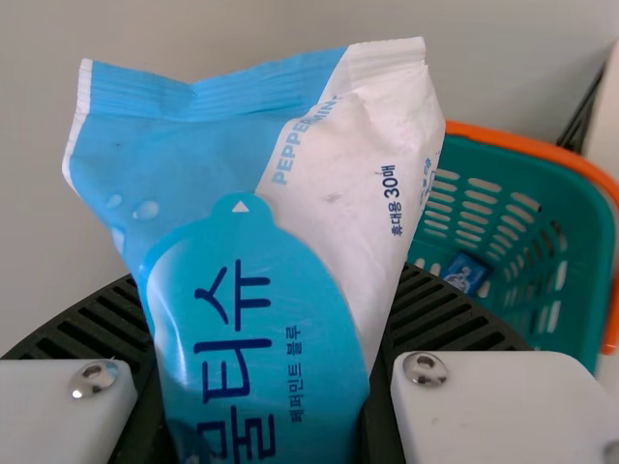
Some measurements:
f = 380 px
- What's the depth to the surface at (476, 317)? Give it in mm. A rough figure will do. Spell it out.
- Eighty-five millimetres.
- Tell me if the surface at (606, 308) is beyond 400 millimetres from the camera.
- No.
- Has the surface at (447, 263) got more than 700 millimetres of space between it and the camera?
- No.
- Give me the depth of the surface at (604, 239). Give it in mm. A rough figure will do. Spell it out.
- Two hundred fifteen millimetres.
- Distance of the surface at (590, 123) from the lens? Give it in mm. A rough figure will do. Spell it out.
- Three hundred two millimetres.
